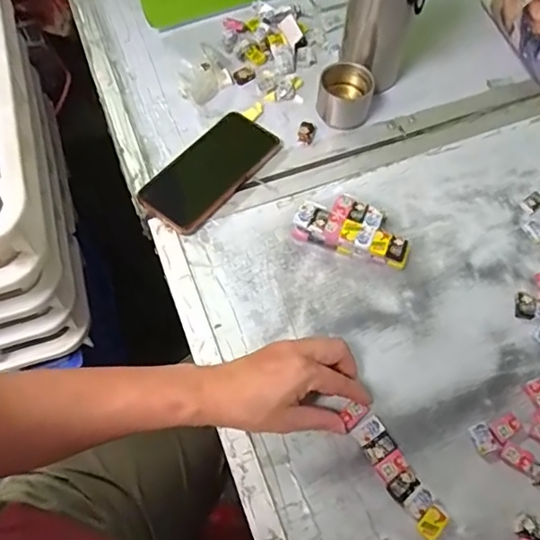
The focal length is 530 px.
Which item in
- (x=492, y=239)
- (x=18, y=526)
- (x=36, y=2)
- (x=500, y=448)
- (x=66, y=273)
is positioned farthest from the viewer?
(x=36, y=2)

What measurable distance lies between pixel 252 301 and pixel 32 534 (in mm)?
273

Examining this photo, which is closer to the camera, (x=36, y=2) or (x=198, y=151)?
(x=198, y=151)

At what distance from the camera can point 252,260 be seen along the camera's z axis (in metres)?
0.564

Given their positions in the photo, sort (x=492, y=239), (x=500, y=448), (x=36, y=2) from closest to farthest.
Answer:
(x=500, y=448) < (x=492, y=239) < (x=36, y=2)

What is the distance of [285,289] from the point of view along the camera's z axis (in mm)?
547

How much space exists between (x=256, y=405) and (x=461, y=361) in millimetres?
210

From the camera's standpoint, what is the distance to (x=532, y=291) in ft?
1.773

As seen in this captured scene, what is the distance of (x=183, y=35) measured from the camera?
69.7cm

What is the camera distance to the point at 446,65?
690mm

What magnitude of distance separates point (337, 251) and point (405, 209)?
0.098 meters

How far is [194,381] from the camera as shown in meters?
0.441

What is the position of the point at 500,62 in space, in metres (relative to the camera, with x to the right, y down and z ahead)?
(0.300, -0.270, 0.694)

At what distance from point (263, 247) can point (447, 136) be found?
10.42 inches

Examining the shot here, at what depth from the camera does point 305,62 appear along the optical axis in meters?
0.681

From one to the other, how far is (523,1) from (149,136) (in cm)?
46.7

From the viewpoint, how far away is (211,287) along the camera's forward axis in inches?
21.63

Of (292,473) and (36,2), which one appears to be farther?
(36,2)

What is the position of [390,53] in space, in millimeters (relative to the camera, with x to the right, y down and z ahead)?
(143, -256, 631)

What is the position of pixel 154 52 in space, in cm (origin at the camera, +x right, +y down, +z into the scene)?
(-14.8, -27.9, 68.6)

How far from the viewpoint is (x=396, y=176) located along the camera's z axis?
612mm

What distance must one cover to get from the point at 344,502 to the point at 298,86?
0.477m

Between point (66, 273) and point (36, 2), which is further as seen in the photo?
point (36, 2)
